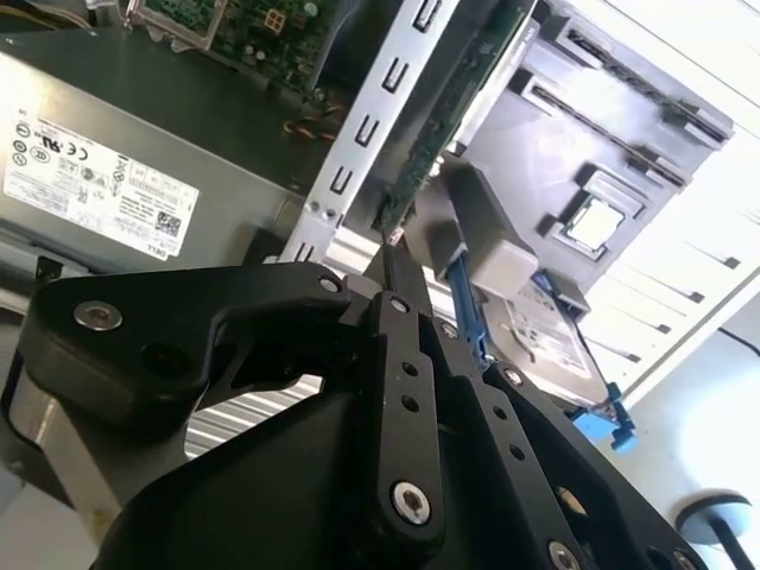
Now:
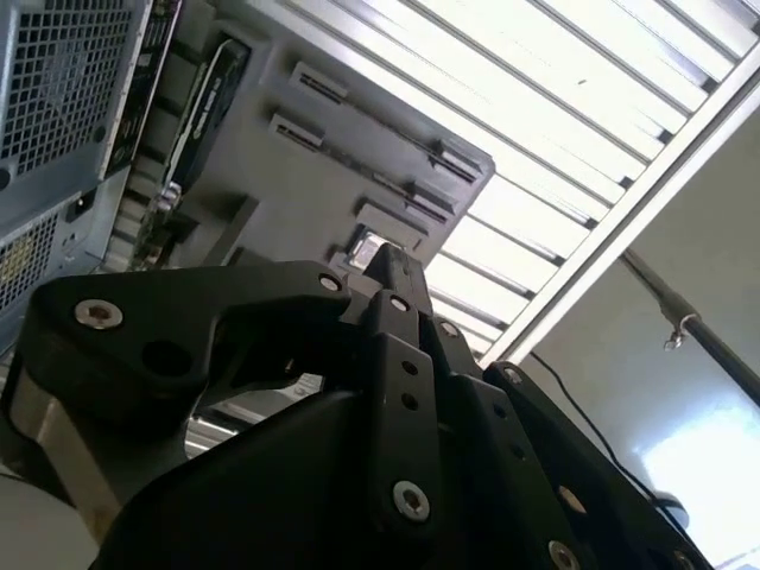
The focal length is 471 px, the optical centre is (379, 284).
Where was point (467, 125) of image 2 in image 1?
[708, 85]
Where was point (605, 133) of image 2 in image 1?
out of view
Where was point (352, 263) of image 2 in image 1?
[569, 233]
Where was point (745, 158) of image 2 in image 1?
out of view
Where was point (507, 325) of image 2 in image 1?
[700, 298]
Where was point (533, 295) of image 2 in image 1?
[734, 264]
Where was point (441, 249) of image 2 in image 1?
[650, 218]
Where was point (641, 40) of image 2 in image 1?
out of view
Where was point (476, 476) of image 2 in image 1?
on the gripper
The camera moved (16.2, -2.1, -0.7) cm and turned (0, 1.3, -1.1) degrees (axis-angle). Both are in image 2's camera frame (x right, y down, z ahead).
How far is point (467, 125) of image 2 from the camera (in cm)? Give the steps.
Same point in image 1: (708, 85)
Lens distortion: small
With the camera's turn undone = (708, 85) rotated by (0, -1.3, 1.1) degrees = (696, 94)
Shift in x = 696 - 467 = 229 px
Pixels from centre = 696 - 379 = 317 px
Depth = (focal length * move right - pixels from centre * move ahead) / shift = (471 * 16.2 - 317 * (-0.7)) / 229 = (7630.2 - (-221.9)) / 229 = 7852.1 / 229 = 34.3 cm
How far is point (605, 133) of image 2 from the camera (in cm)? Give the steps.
Same point in image 1: out of view, so can't triangulate
Depth by eye: about 34.1 cm
